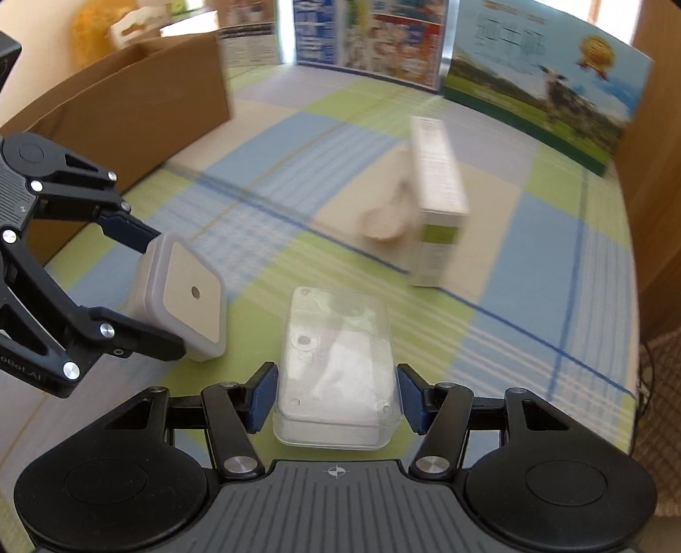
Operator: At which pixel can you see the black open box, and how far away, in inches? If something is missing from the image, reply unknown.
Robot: unknown
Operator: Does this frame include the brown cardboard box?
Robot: Yes
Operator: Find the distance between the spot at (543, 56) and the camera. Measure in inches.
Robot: 11.3 inches
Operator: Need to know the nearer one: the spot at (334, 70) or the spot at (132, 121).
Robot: The spot at (132, 121)
